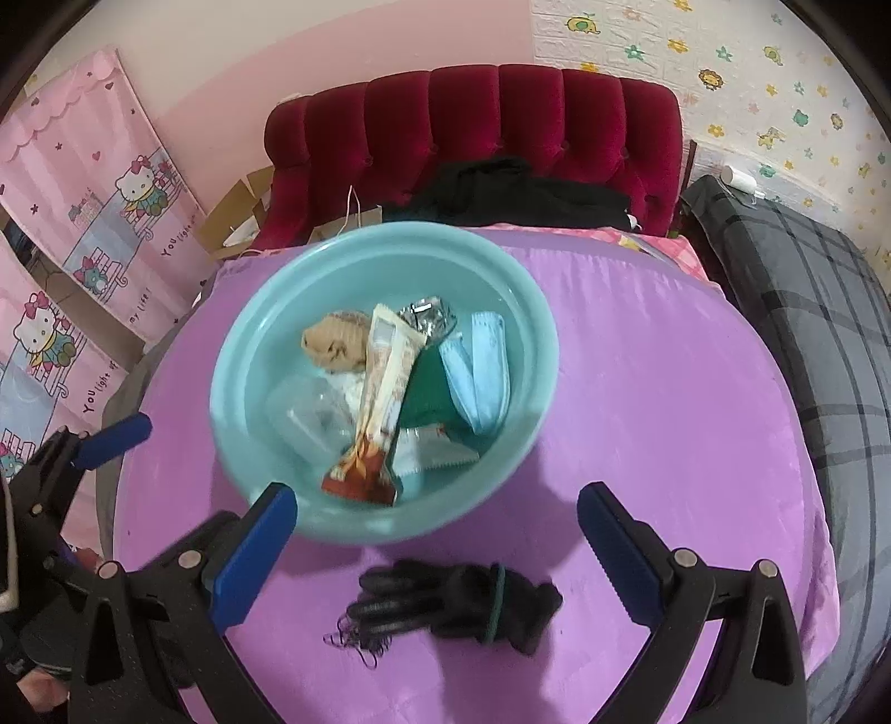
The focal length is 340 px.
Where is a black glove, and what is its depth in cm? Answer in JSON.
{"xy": [457, 605], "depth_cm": 19.2}
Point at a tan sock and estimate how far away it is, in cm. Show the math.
Pixel: (334, 340)
Opposite edges: (300, 342), (367, 342)
Apparent size = 367 - 300 = 67 px
Physical size ≈ 5.5 cm
Depth = focal length * physical size / apparent size = 340 * 5.5 / 67 = 27.9 cm
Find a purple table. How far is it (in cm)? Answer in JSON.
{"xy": [669, 418], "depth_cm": 25.8}
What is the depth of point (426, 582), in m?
0.212
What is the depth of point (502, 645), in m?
0.203
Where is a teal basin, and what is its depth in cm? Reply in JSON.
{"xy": [385, 518], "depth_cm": 18.0}
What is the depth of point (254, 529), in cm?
7.9
